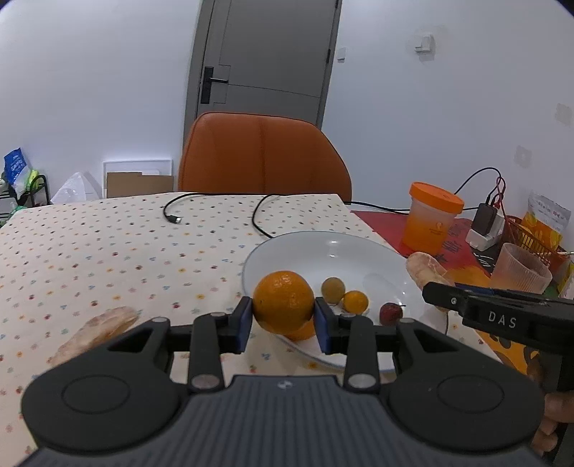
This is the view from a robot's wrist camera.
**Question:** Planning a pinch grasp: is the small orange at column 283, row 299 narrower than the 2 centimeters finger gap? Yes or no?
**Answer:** no

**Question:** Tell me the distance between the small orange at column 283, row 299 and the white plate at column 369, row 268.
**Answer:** Taking depth into account, the small orange at column 283, row 299 and the white plate at column 369, row 268 are 20.2 centimeters apart.

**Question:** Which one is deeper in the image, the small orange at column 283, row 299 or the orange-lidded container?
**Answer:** Of the orange-lidded container and the small orange at column 283, row 299, the one farther from the camera is the orange-lidded container.

